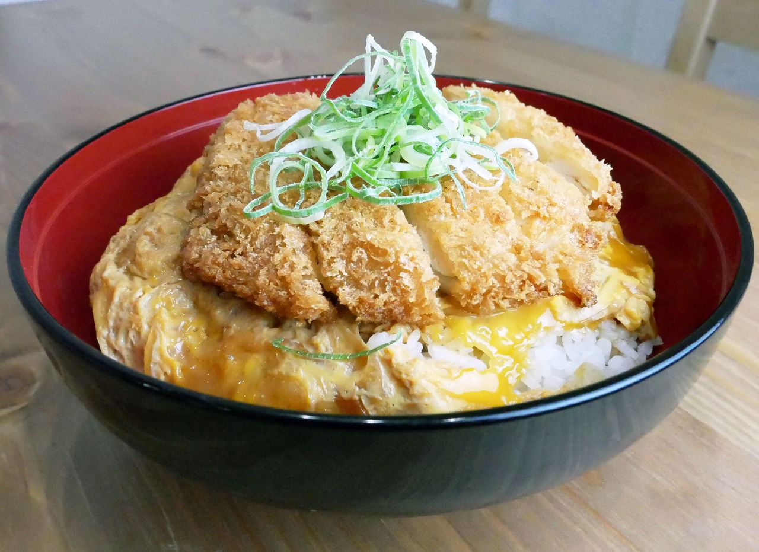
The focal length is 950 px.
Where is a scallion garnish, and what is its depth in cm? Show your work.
Location: (382, 140)
Opposite edges: (249, 175), (493, 106)
Size in pixels = √((493 - 249)² + (175 - 106)²) = 254 px
True size ≈ 6.8 cm
Depth = focal length × true size / size in pixels = 950 × 6.8 / 254 = 25.4 cm
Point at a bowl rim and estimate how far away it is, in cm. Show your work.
Location: (404, 418)
Opposite edges: (22, 302), (729, 312)
Size in pixels = √((729 - 22)² + (312 - 302)²) = 707 px
True size ≈ 15.1 cm
Depth = focal length × true size / size in pixels = 950 × 15.1 / 707 = 20.3 cm
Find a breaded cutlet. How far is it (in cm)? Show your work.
Location: (401, 239)
Opposite edges: (188, 233), (601, 230)
Size in pixels = √((601 - 188)² + (233 - 230)²) = 413 px
True size ≈ 10.6 cm
Depth = focal length × true size / size in pixels = 950 × 10.6 / 413 = 24.4 cm
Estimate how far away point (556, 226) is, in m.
0.251
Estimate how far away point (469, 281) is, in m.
0.239
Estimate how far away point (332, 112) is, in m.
0.260
